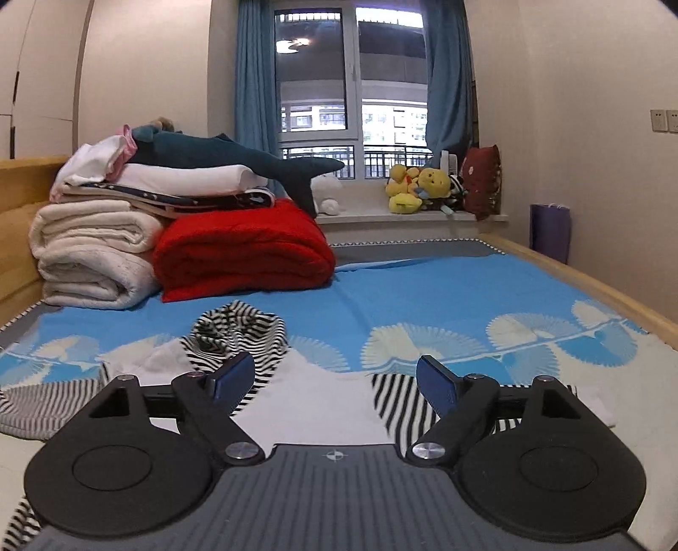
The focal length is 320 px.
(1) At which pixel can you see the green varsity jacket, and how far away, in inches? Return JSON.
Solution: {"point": null, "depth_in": null}
(2) Point to the plush shark, then give the depth in inches. Return JSON.
Solution: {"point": [237, 157], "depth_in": 39.5}
